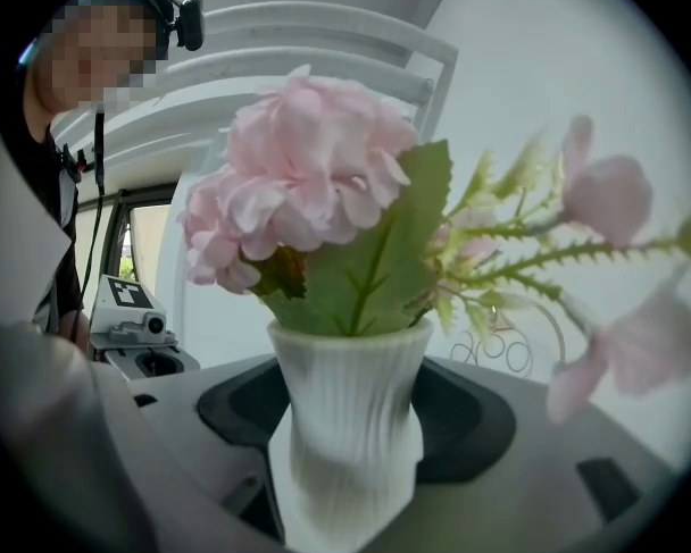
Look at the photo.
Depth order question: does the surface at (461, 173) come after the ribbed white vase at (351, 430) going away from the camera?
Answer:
Yep
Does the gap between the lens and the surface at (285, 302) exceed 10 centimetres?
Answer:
Nope
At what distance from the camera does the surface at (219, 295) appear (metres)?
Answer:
0.555 metres
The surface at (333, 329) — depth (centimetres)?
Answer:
6.3 centimetres
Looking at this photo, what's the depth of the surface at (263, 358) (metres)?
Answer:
0.077 metres
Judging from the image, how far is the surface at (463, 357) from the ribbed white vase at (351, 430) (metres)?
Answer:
0.225 metres
